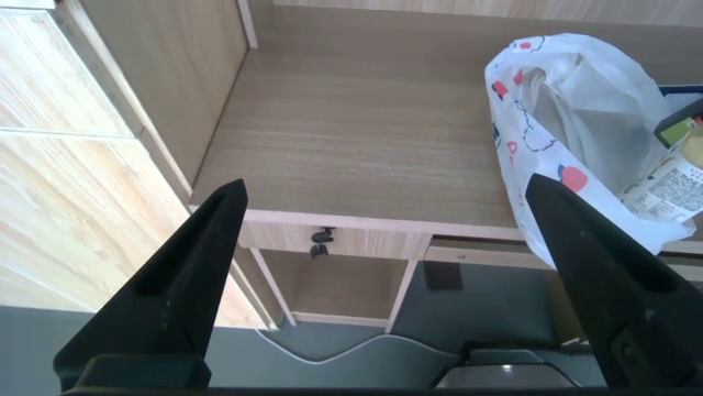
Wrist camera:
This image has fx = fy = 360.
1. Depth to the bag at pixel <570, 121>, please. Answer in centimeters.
I'd estimate 52.0 centimeters.
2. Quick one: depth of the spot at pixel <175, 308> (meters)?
Somewhere near 0.079 meters.
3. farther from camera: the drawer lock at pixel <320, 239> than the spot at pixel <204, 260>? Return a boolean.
true
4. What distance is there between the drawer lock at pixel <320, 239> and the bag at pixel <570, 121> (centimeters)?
About 40.2 centimeters apart.
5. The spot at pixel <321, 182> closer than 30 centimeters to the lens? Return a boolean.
false
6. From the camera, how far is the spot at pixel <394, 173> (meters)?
I'd estimate 0.471 meters.
